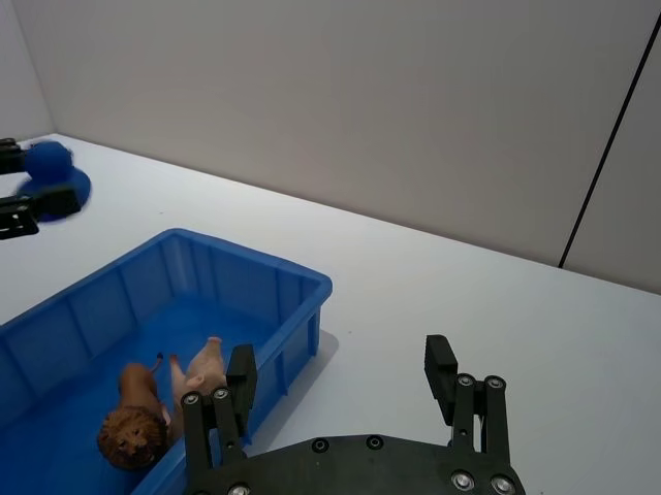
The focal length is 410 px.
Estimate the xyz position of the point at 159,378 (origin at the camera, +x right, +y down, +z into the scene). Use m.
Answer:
(-0.138, 0.106, 0.328)

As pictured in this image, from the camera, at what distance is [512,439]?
11.59 inches

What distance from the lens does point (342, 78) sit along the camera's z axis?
19.39 inches

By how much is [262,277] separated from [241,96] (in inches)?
12.86

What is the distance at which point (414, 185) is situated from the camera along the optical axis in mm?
517

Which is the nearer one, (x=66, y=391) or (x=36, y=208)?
(x=36, y=208)

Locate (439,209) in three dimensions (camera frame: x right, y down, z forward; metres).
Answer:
(0.140, -0.049, 0.518)

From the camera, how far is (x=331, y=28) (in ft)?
1.543

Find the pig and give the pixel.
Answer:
(201, 374)

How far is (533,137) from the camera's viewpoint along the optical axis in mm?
424

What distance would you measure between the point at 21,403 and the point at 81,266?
0.204 metres

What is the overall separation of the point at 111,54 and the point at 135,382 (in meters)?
0.599

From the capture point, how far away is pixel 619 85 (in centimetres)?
36.9

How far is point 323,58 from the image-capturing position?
49.0cm

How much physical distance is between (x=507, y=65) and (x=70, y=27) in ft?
2.217

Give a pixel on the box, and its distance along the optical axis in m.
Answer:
(259, 272), 0.358 m

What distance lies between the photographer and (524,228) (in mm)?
475

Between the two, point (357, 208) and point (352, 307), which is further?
point (357, 208)

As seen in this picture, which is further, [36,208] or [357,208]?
[357,208]
